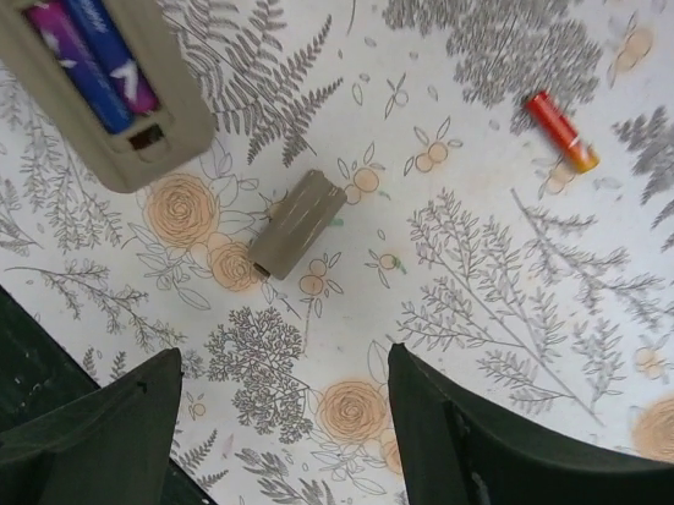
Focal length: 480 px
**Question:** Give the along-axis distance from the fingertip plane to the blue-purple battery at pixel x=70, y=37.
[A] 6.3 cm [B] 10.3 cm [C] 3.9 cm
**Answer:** [A]

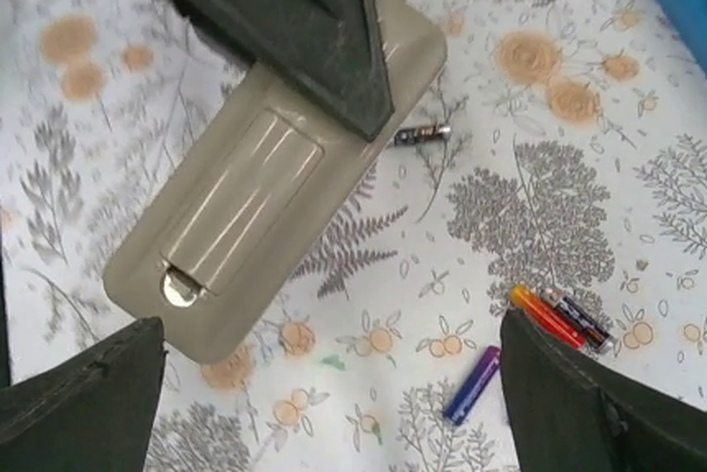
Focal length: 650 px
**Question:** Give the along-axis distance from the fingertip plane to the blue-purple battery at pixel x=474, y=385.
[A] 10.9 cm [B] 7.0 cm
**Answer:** [B]

